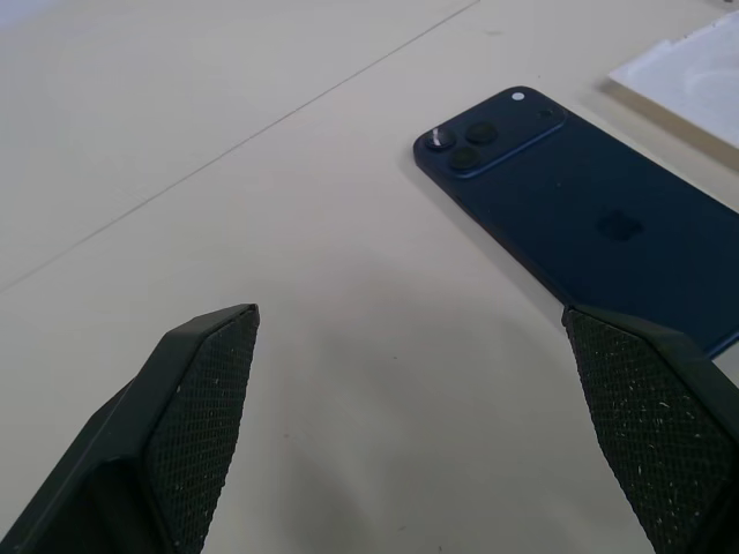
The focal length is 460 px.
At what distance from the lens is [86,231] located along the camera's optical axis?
0.250 m

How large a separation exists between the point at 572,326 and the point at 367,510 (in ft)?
0.261

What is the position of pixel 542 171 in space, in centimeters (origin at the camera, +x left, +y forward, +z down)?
(-7.4, 19.9, -4.6)

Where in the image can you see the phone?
[576,208]

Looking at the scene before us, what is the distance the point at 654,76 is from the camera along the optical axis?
226mm

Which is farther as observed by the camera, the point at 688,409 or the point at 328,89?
the point at 328,89

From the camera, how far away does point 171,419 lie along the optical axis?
0.202 ft

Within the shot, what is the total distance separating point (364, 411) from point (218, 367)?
7.8 centimetres

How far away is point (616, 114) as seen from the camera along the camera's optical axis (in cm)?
21.8

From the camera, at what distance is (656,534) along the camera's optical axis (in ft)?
0.226

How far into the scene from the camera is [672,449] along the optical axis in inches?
2.60

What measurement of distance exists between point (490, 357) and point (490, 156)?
0.323 ft

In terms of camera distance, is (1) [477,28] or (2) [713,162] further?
(1) [477,28]

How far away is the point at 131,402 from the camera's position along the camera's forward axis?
0.205 feet

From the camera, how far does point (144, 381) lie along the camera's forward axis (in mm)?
66

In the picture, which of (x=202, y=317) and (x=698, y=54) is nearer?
(x=202, y=317)

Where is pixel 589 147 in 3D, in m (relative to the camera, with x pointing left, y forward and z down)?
(-0.096, 0.201, -0.058)

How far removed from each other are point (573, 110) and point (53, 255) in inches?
11.18
